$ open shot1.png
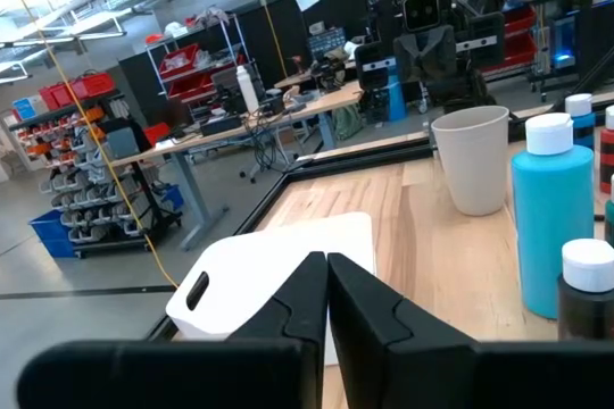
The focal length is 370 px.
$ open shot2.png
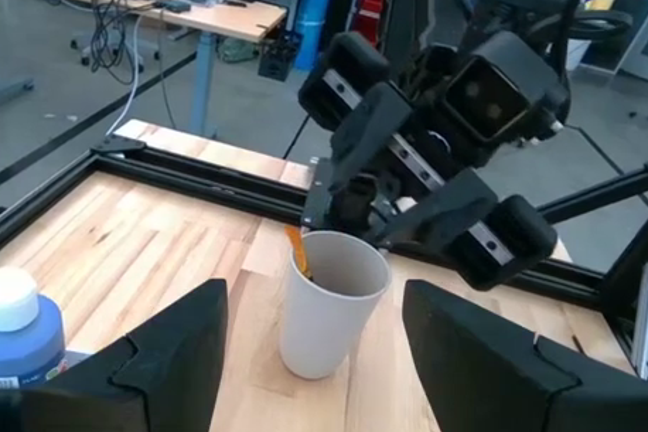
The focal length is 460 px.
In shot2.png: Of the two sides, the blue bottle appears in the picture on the left.
